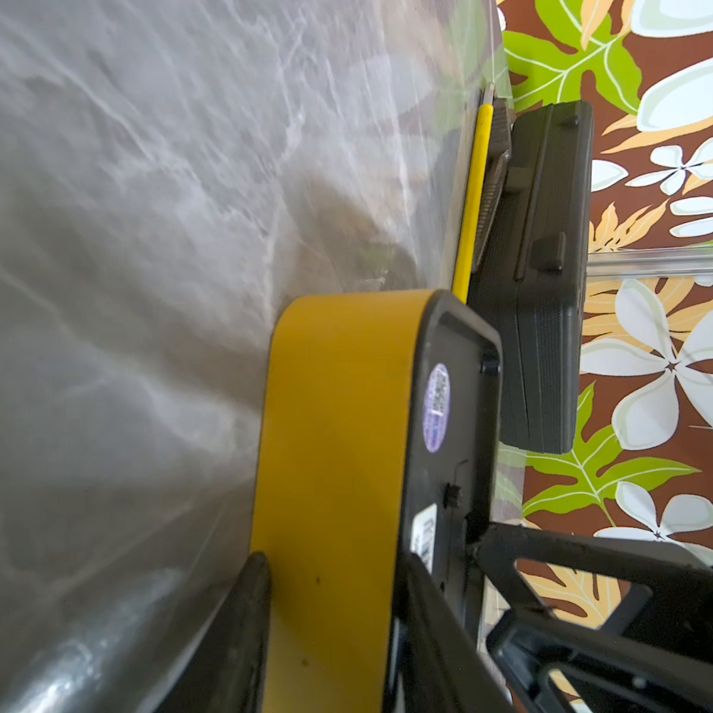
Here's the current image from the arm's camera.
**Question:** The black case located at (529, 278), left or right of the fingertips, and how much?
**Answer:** Right: 12 centimetres

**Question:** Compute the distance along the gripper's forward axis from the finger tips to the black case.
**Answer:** 18 centimetres

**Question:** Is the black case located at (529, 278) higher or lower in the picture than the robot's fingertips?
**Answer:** Higher

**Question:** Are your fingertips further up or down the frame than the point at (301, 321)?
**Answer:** Down

